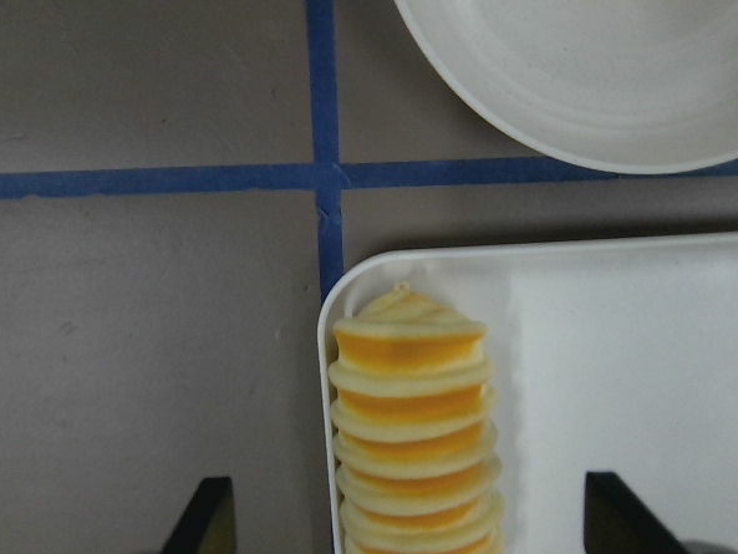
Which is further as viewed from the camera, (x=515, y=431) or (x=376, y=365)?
(x=515, y=431)

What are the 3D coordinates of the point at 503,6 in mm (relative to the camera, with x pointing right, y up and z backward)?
(48, 97, -209)

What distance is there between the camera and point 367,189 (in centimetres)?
22.9

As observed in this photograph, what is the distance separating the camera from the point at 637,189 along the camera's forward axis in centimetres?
23.3

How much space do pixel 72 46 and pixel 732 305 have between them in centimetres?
28.2

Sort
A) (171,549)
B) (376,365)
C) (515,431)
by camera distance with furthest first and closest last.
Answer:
(515,431) → (376,365) → (171,549)

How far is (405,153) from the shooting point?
0.226m

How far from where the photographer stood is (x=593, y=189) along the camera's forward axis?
23.2 centimetres

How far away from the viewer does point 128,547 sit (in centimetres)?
27.5

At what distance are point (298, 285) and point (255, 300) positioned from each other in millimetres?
19

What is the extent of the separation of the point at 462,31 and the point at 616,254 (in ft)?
0.356

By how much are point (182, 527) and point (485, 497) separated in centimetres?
14.3

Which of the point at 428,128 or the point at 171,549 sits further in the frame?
the point at 428,128

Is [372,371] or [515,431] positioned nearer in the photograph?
[372,371]

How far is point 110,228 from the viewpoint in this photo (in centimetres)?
23.0

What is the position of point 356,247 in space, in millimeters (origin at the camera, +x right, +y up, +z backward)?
(-5, 12, -236)

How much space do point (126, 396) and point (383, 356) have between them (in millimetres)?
122

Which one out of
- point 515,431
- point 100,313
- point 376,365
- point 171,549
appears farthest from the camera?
point 515,431

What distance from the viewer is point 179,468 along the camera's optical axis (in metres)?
0.263

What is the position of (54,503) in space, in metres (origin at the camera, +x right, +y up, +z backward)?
(-0.147, -0.106, -0.267)

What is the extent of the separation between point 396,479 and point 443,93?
14.7 cm

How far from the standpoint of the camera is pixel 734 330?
25.0 centimetres

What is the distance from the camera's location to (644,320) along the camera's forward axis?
247 millimetres
